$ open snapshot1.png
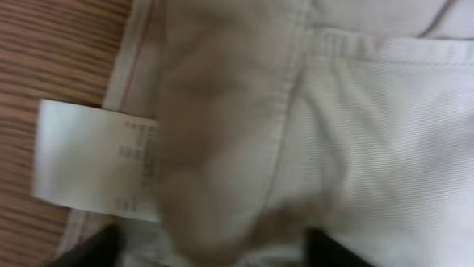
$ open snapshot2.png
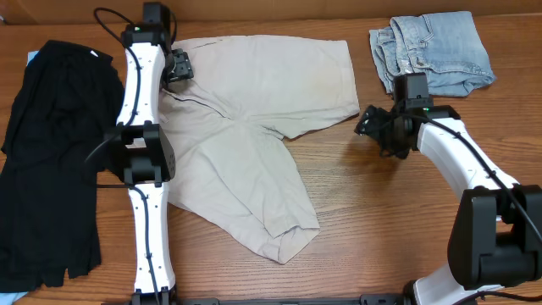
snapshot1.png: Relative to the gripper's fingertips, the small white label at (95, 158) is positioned 4.5 centimetres to the left, 2.5 centimetres up and 1.6 centimetres forward.
